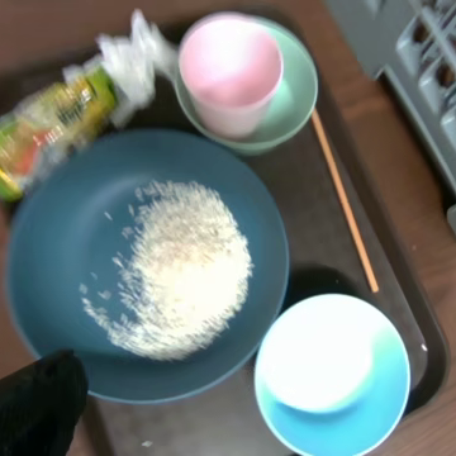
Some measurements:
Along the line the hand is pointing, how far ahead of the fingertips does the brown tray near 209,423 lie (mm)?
Something like 157 millimeters.
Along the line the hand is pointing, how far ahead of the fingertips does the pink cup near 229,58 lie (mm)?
Something like 269 millimeters.
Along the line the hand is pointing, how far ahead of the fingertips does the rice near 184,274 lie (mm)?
Something like 224 millimeters.
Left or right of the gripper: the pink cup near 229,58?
Left, as far as I can tell.
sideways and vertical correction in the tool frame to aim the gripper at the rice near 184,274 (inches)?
Go 3.1 inches left and 4.5 inches down.
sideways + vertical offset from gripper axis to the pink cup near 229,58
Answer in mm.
It's 38 millimeters left and 51 millimeters up.
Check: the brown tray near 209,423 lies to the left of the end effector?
yes
